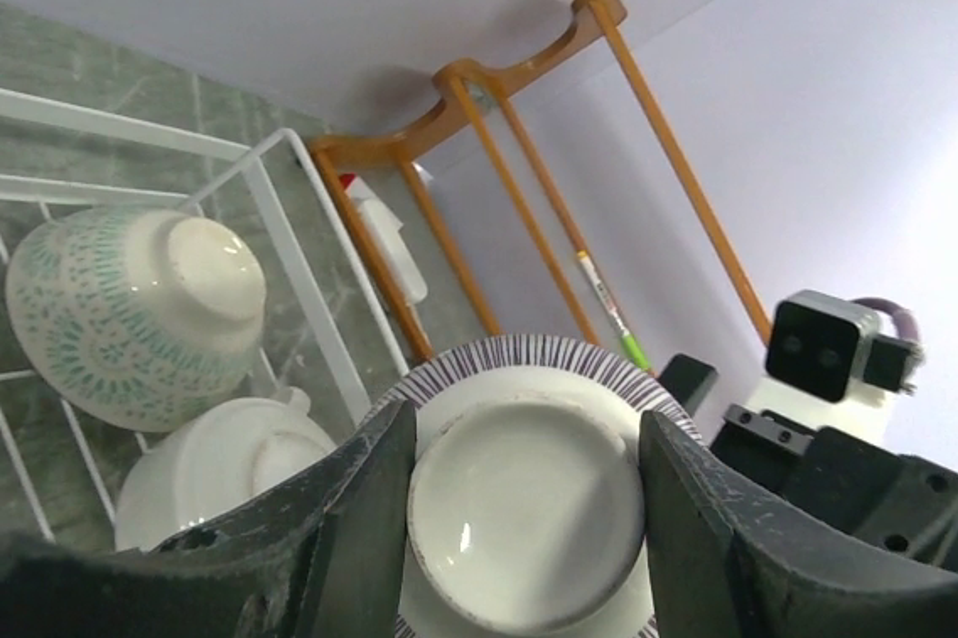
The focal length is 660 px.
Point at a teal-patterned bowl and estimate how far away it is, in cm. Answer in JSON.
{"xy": [137, 304], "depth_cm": 27.4}
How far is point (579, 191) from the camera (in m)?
0.80
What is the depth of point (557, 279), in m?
0.60
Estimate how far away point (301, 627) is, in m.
0.07
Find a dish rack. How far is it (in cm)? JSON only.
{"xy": [54, 498], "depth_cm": 30.0}
